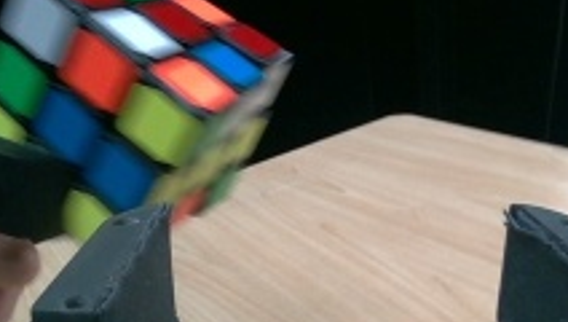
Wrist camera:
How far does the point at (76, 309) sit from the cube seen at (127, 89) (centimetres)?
7.6
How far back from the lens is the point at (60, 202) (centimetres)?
15.1
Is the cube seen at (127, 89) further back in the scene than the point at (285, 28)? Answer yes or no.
no
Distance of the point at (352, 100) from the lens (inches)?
60.3
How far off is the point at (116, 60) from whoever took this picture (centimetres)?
13.4
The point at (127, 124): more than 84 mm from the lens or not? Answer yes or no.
yes
